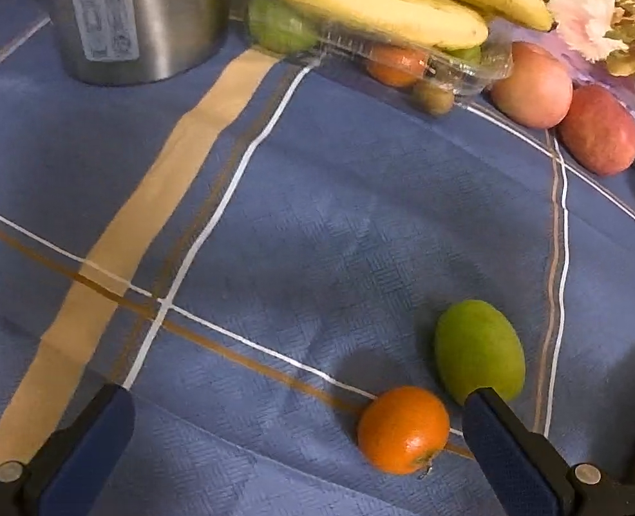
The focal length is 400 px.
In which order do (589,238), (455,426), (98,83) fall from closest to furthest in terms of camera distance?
1. (455,426)
2. (98,83)
3. (589,238)

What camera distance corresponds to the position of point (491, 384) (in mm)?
144

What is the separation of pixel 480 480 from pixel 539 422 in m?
0.047

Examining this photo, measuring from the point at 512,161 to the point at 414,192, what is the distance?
0.095 meters

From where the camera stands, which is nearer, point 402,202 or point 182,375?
point 182,375

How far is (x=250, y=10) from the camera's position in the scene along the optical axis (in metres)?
0.214

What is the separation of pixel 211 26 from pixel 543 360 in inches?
11.07

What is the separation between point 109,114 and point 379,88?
0.172 metres

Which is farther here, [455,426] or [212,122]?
[212,122]

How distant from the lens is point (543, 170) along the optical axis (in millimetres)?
252

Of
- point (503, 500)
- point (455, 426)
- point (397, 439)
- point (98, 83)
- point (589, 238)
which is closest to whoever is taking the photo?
point (503, 500)

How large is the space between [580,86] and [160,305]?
36.1cm

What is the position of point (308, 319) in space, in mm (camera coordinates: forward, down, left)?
(170, 26, 4)

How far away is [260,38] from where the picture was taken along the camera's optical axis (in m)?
0.234

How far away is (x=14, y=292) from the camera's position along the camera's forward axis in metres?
0.143

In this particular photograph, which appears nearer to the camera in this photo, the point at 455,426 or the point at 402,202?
the point at 455,426

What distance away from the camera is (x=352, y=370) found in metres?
0.164

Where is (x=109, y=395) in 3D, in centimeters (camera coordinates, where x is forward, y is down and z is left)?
(9.0, 3.7, 5.5)

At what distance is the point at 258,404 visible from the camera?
150 millimetres

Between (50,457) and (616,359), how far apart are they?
28.9cm

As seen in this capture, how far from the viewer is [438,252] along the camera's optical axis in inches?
7.84

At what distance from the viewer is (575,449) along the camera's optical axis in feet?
0.550

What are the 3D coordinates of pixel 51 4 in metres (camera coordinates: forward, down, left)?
(0.156, -0.151, 0.151)
